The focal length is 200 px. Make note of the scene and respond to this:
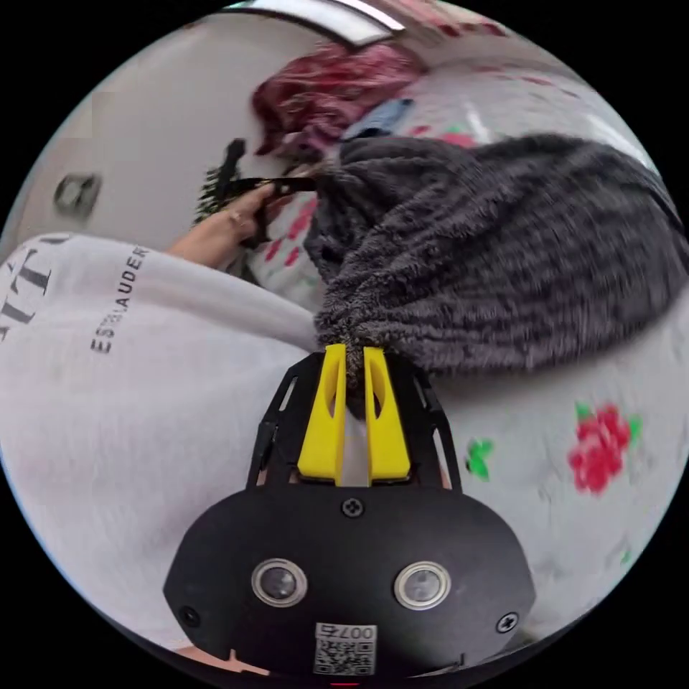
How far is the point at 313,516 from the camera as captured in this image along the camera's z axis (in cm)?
4.2

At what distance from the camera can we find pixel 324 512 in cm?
4.3

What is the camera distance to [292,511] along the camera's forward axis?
4.3 centimetres

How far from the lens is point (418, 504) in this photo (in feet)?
0.14
